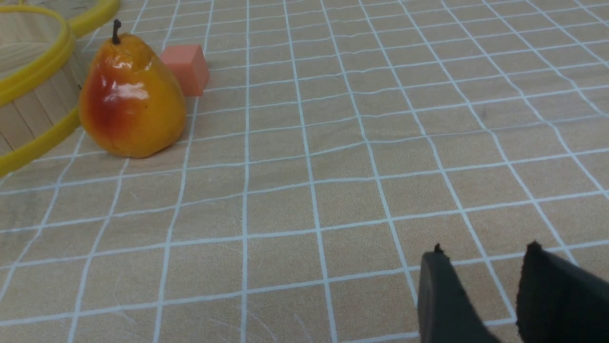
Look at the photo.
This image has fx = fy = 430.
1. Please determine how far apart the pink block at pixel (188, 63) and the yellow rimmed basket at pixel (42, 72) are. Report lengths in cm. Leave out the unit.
11.3
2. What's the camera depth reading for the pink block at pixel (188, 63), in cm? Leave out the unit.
38.9
